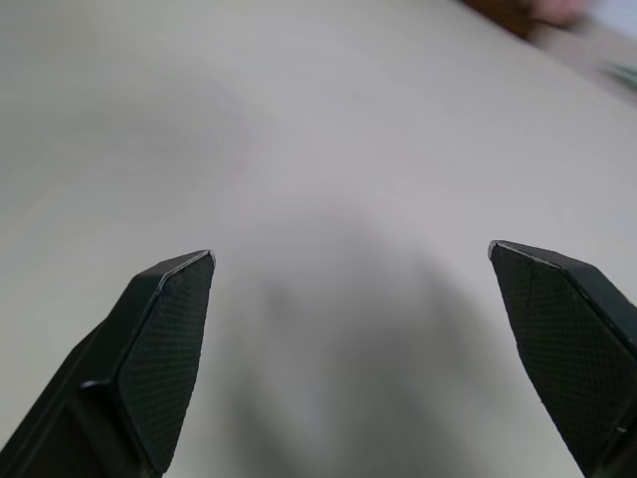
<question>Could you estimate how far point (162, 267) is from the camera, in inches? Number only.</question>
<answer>3.2</answer>
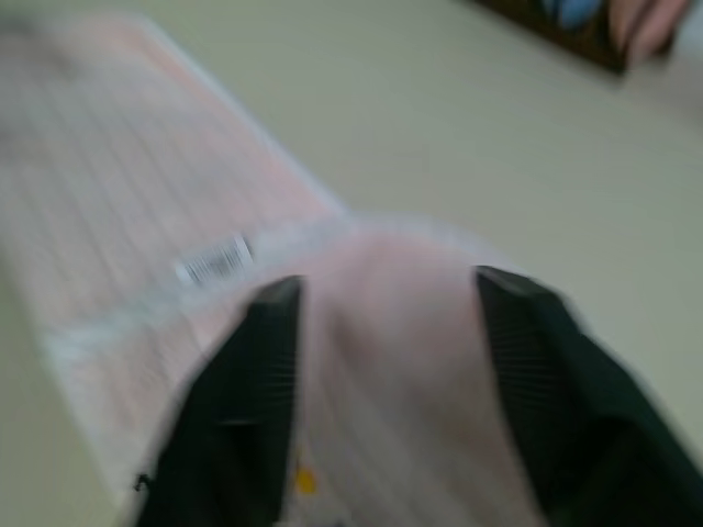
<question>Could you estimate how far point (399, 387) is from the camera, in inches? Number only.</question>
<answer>4.5</answer>
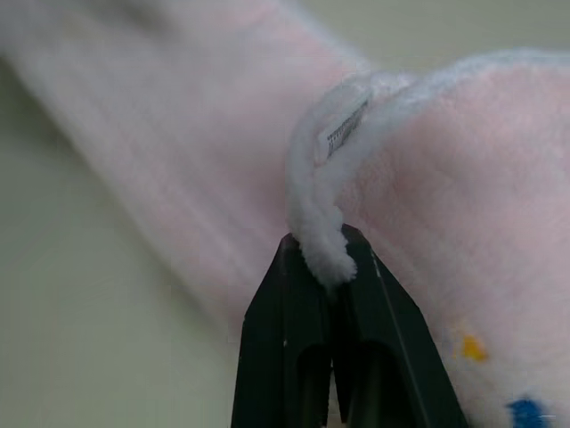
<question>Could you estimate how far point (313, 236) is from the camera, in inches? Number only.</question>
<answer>2.8</answer>
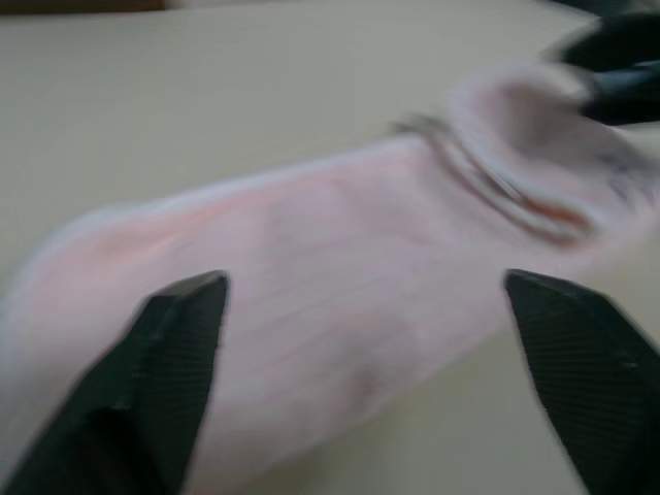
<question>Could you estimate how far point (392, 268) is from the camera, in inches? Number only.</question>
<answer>6.9</answer>
